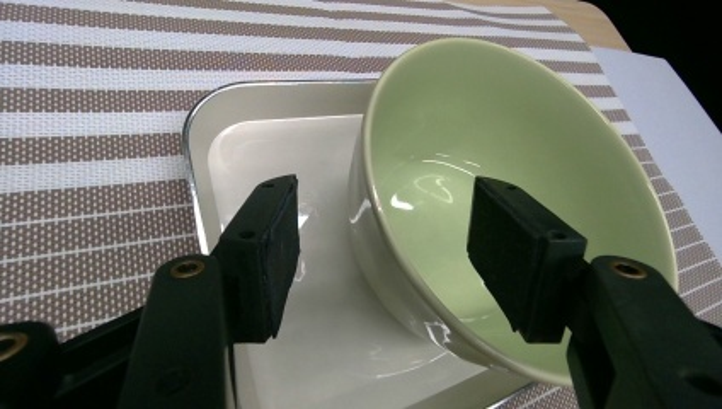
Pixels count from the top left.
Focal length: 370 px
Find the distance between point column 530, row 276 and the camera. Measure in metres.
That's 0.079 m.

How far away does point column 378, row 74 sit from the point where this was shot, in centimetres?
About 21.0 cm.

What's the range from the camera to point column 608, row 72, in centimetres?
Approximately 31.0 cm.

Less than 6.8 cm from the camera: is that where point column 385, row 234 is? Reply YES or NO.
NO

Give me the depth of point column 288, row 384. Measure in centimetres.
Looks like 13.0 cm.

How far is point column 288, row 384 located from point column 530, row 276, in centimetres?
Straight line: 9.3 cm.

